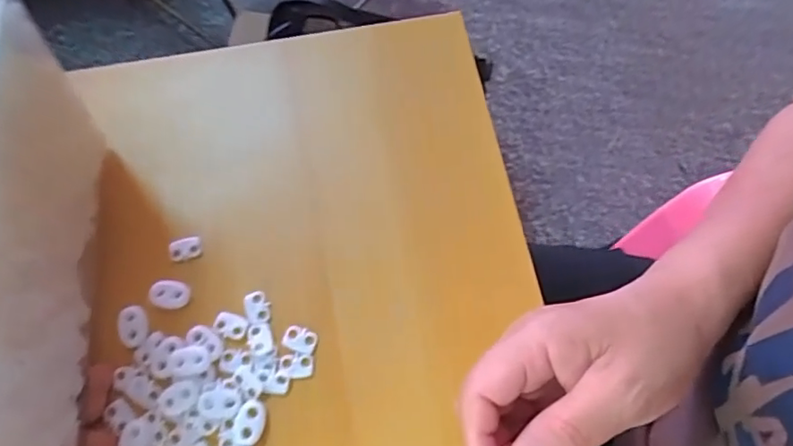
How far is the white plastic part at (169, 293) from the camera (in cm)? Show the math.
Edges: (148, 294), (191, 294)
True size ≈ 2.4 cm
Size in the image = 191 - 148 = 43 px
Focal length ≈ 550 px
Depth = focal length · true size / size in the image = 550 · 2.4 / 43 = 30.7 cm
